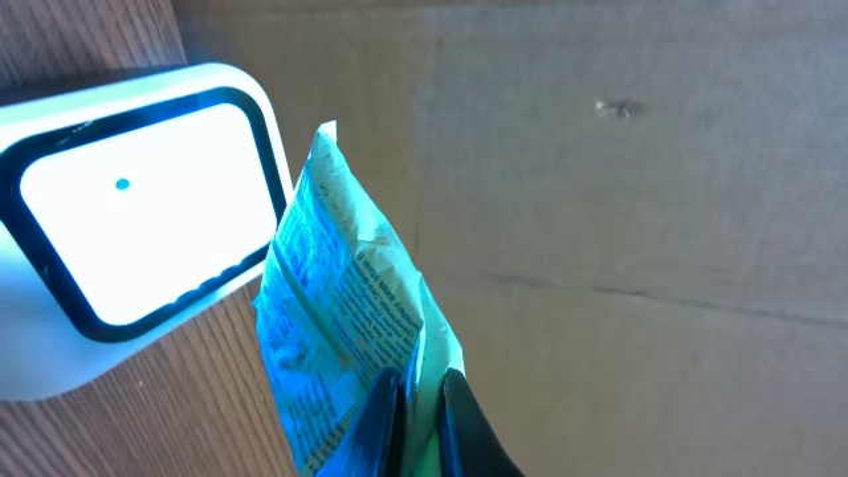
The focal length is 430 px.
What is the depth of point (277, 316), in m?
0.136
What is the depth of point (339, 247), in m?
0.110
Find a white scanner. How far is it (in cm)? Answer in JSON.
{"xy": [146, 179], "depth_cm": 14.3}
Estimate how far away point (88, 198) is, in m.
0.131
